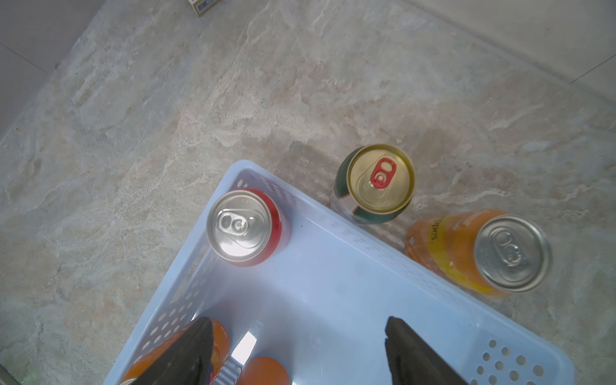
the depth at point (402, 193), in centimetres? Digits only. 17.4
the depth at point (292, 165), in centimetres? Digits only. 30.2
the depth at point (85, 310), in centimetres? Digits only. 29.8
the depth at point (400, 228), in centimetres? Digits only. 27.9
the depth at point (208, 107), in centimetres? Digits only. 32.4
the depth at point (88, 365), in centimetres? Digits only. 28.8
